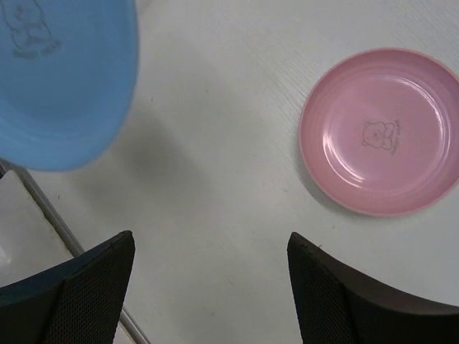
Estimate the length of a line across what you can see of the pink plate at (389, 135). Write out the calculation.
Actual span ≈ 20.1 cm
Opposite edges: (388, 48), (388, 215)
Span in the image = 215 - 48 = 167 px
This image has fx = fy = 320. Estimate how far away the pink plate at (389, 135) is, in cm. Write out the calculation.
Depth = focal length * actual span / span in the image = 320 * 20.1 / 167 = 38.5 cm
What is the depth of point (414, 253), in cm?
40.1
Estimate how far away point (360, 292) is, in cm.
7.9
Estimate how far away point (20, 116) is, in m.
0.25
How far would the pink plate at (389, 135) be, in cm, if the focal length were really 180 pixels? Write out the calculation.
Depth = focal length * actual span / span in the image = 180 * 20.1 / 167 = 21.7 cm
